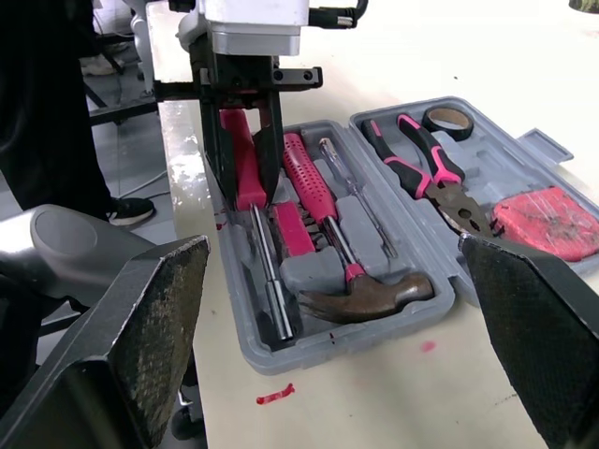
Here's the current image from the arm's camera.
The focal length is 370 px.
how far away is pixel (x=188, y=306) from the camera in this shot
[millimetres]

Roughly 85 millimetres from the viewpoint.

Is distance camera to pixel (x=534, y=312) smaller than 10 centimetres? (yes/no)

yes

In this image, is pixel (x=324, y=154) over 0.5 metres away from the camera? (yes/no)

no

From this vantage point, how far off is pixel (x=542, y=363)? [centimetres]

I'd say 6.9 centimetres.

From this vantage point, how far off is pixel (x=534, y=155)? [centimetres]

Approximately 27.8 centimetres.

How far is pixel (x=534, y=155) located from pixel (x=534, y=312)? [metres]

Somewhere around 0.258 metres.

